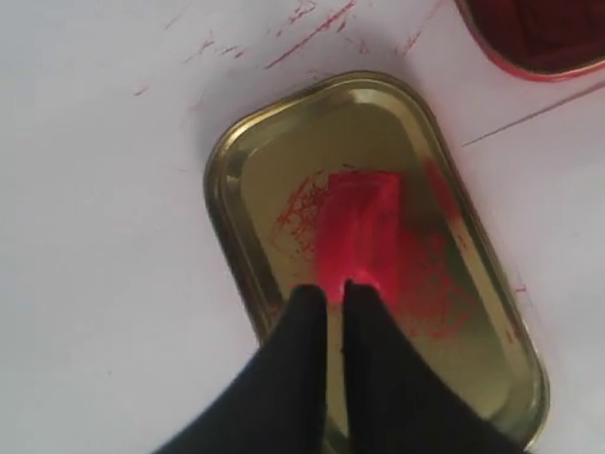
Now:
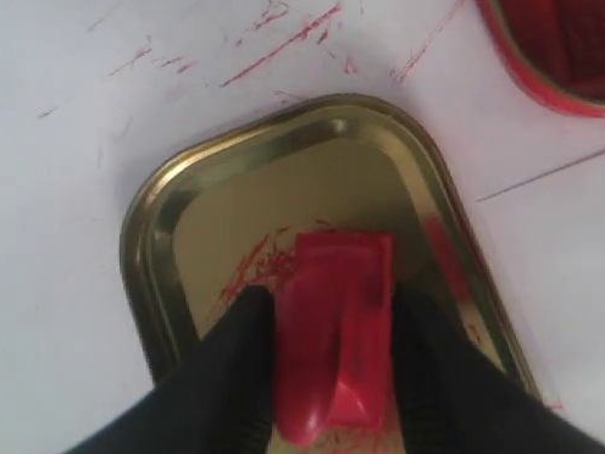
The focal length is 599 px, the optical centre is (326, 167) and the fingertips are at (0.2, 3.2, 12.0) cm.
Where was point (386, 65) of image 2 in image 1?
[390, 46]
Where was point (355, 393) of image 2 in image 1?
[372, 277]
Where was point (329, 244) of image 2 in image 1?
[352, 181]
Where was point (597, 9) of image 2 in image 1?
out of view
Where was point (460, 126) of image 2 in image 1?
[448, 91]
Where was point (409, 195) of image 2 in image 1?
[411, 144]
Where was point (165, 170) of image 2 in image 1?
[232, 131]
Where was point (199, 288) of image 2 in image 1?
[261, 216]
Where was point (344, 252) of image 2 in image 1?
[363, 186]
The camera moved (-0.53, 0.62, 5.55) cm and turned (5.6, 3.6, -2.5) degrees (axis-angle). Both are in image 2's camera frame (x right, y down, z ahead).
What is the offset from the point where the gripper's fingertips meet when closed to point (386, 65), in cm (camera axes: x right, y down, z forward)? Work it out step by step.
Same point in image 1: (390, 46)
Lens distortion: small
Without the rotation = (390, 46) rotated by (-5.6, -3.6, 2.5) degrees = (355, 108)
Shift in y = 108 - 65 = 43 px
Pixels from centre = 108 - 167 = -59 px
Depth = (focal length · move down - pixels from centre · move ahead) / shift = (599 · 0.62 - (-59) · 5.55) / 43 = (371.38 - (-327.45)) / 43 = 698.83 / 43 = 16.3 cm
Right of the camera = (x - centre x) · depth / focal length = (386 - 326) · 16.3 / 599 = 1.6 cm
Down from the camera = (y - centre y) · depth / focal length = (65 - 167) · 16.3 / 599 = -2.8 cm
From the fingertips = (right, down, depth) - fingertips = (1.6, -2.8, 16.3) - (0.2, 3.2, 12.0) = (1.4, -6.0, 4.3) cm
Between the fingers? no
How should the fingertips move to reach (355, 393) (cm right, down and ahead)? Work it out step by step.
Same point in image 1: (372, 277)
Lens distortion: small
Without the rotation = (372, 277) rotated by (-5.6, -3.6, 2.5) degrees = (329, 340)
Shift in y = 340 - 393 = -53 px
Pixels from centre = 340 - 167 = 173 px
Depth = (focal length · move down - pixels from centre · move ahead) / shift = (599 · 0.62 - 173 · 5.55) / (-53) = (371.38 - 960.15) / (-53) = -588.77 / (-53) = 11.1 cm
Right of the camera = (x - centre x) · depth / focal length = (355 - 326) · 11.1 / 599 = 0.5 cm
Down from the camera = (y - centre y) · depth / focal length = (393 - 167) · 11.1 / 599 = 4.2 cm
From the fingertips = (right, down, depth) - fingertips = (0.5, 4.2, 11.1) - (0.2, 3.2, 12.0) = (0.3, 1.0, -0.9) cm
Between the fingers? yes
